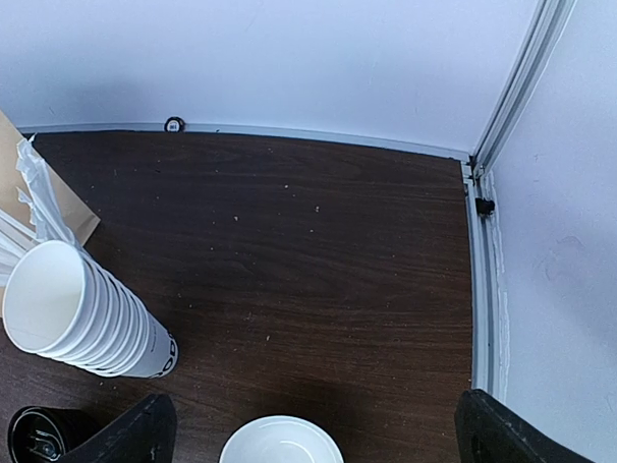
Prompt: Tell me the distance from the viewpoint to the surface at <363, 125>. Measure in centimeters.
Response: Its depth is about 54.6 centimeters.

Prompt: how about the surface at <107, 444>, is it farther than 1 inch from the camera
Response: Yes

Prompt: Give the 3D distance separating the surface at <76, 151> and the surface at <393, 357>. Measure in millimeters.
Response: Somewhere around 665 millimeters.

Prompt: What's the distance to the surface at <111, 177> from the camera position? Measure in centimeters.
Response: Maybe 52.5 centimeters.

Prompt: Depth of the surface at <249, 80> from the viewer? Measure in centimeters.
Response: It's about 50.1 centimeters away.

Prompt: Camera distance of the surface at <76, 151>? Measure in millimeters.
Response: The surface at <76, 151> sits about 567 millimeters away.

